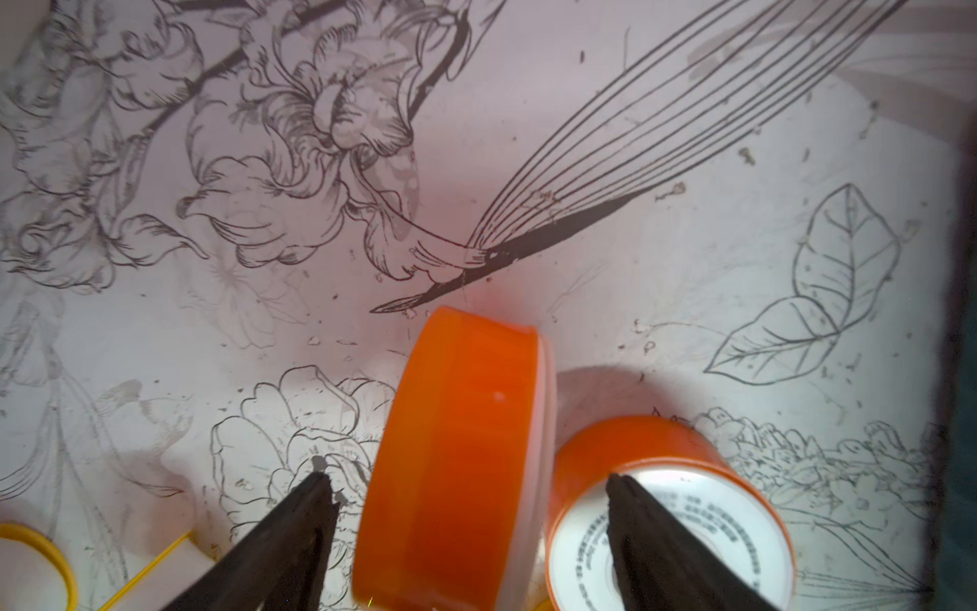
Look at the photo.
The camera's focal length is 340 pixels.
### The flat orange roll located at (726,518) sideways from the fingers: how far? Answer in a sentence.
The left/right displacement of the flat orange roll located at (726,518) relative to the tool tip is 2.7 in right.

